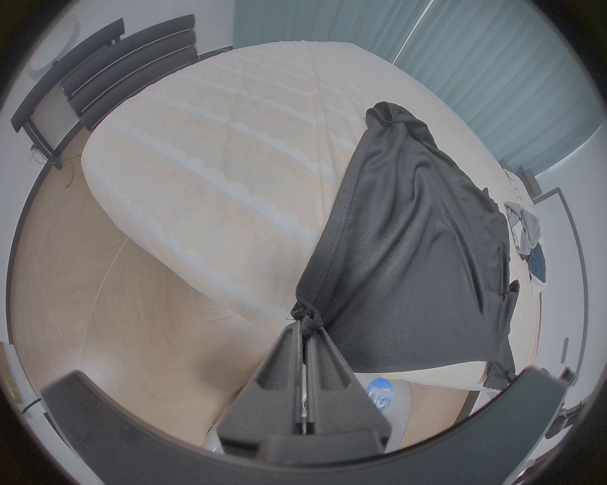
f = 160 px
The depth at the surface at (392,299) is 14.0 cm.
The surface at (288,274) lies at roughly 13.7 cm from the camera.
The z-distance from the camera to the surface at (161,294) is 43.0 cm.
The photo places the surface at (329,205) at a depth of 15.9 cm.
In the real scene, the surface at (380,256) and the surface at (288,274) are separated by 8.6 cm, point to point.
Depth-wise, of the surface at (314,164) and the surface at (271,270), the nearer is the surface at (271,270).
